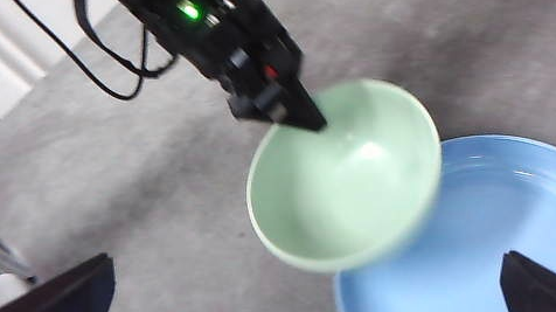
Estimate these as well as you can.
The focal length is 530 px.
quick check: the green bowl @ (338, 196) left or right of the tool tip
right
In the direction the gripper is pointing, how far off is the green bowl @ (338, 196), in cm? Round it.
26
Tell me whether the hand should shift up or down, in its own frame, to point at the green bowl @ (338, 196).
down
